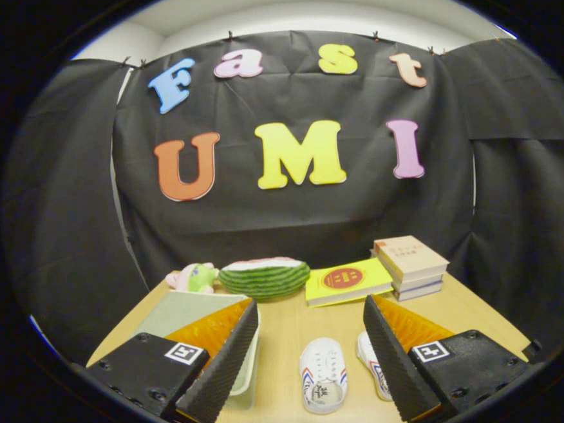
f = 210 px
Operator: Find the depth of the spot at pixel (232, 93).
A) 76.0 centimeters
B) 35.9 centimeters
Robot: A
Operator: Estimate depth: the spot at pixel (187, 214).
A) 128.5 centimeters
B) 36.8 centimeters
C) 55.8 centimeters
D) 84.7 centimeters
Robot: D
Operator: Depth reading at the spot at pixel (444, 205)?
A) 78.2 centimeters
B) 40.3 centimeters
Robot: A
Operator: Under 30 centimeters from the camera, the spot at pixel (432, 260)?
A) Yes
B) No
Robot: B
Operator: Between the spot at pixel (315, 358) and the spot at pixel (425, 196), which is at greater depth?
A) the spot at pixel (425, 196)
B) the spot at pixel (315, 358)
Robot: A
